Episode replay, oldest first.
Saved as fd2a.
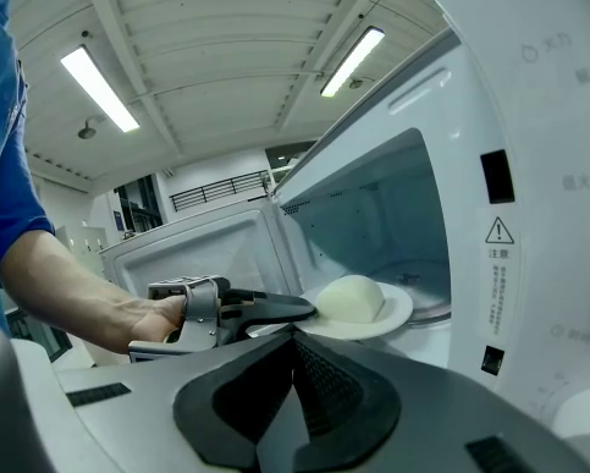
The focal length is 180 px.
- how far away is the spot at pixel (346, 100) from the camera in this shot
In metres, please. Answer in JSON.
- {"value_m": 2.62}
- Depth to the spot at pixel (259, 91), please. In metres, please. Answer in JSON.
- {"value_m": 2.13}
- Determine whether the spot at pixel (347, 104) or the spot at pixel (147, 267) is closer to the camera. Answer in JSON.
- {"value": "spot at pixel (147, 267)"}
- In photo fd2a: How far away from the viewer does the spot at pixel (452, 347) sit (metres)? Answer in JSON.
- {"value_m": 0.09}
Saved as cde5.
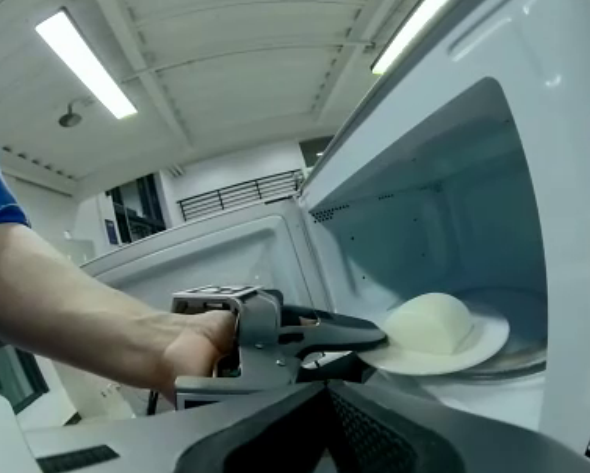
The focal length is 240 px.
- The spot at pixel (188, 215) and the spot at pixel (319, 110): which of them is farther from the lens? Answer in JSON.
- {"value": "spot at pixel (188, 215)"}
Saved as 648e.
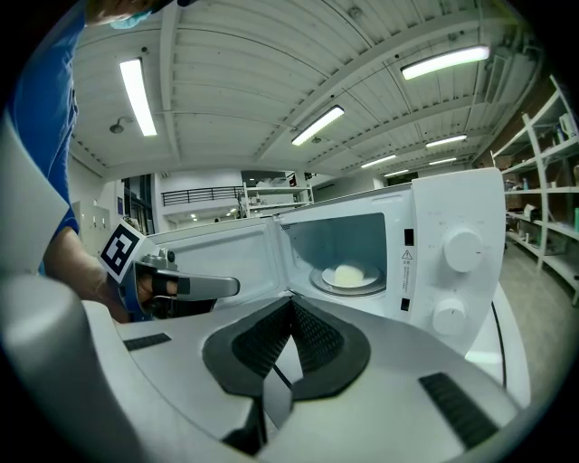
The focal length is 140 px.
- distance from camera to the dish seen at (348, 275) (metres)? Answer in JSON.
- {"value_m": 0.30}
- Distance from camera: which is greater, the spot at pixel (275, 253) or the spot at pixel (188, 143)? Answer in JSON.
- {"value": "spot at pixel (188, 143)"}
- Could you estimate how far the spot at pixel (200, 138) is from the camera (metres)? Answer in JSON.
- {"value_m": 1.97}
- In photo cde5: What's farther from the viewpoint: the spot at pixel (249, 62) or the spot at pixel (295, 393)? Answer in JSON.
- {"value": "spot at pixel (249, 62)"}
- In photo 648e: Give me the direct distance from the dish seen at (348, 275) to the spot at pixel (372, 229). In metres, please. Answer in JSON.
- {"value_m": 0.20}
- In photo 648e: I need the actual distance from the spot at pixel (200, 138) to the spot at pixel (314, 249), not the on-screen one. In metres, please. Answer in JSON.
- {"value_m": 3.01}
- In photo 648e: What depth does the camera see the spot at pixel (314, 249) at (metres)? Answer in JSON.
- {"value_m": 0.48}
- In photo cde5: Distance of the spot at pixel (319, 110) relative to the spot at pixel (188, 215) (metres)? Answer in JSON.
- {"value_m": 3.15}
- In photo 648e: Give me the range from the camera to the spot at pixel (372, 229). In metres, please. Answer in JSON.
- {"value_m": 0.41}
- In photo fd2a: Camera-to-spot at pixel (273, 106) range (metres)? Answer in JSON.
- {"value_m": 2.59}
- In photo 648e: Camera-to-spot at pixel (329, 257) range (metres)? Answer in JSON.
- {"value_m": 0.52}
